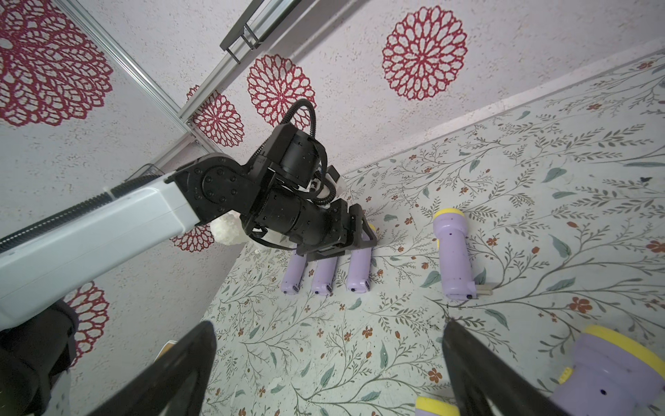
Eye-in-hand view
By how much does the camera's distance to the spot at pixel (249, 106) exceed its distance to the spot at pixel (471, 289)? (Unit: millimetres) 436 millimeters
What's the as-the-crow-flies distance from the spot at pixel (471, 289) to the spot at pixel (494, 76)? (Unit: millimetres) 451 millimeters
Is the distance from the camera to the spot at pixel (526, 298) smaller than the distance from the camera to the spot at pixel (239, 104)? Return a boolean. true
What depth does the camera see the spot at pixel (387, 166) at? (Unit: millimetres) 619 millimeters
Estimate the distance between the camera and the spot at pixel (549, 288). (Unit: millimetres) 259 millimeters
What depth would a depth sensor at the camera report for the spot at pixel (494, 76)? (Unit: millimetres) 497 millimeters
